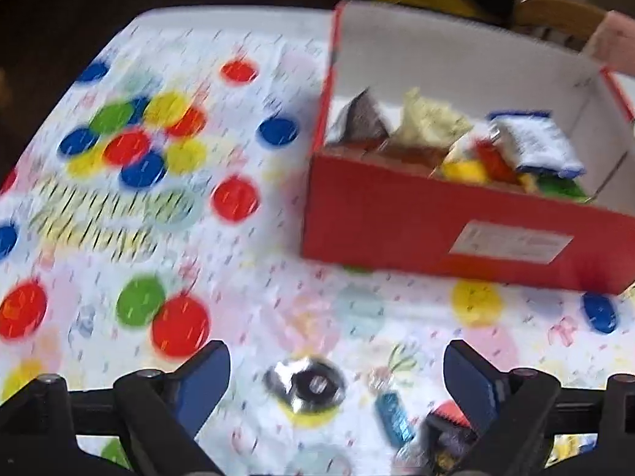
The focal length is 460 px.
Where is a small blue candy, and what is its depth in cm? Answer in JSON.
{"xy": [393, 415], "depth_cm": 26.6}
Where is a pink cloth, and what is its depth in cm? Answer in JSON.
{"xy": [623, 40], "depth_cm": 73.5}
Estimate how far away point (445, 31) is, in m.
0.391
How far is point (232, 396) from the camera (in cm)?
26.8
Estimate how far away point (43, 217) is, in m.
0.326
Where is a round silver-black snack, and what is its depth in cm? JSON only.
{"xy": [307, 385], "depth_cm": 27.4}
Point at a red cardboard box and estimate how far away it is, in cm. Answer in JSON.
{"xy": [489, 230], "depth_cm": 28.5}
